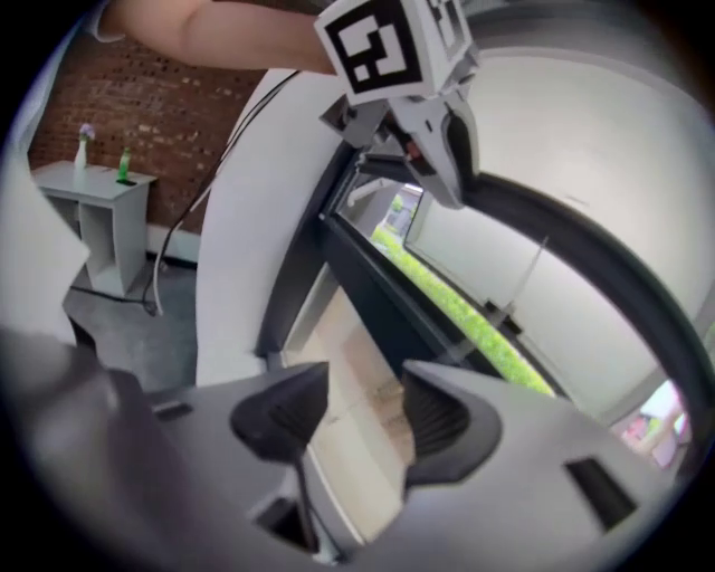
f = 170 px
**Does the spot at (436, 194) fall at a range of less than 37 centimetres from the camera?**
Yep.

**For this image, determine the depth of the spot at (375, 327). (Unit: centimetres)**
Roughly 23.8 centimetres.

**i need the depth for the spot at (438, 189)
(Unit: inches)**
Roughly 5.4 inches.

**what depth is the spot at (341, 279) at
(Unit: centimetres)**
Roughly 32.2 centimetres.

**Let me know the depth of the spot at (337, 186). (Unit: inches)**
Roughly 14.9 inches.

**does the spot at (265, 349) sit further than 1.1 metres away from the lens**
Nope.

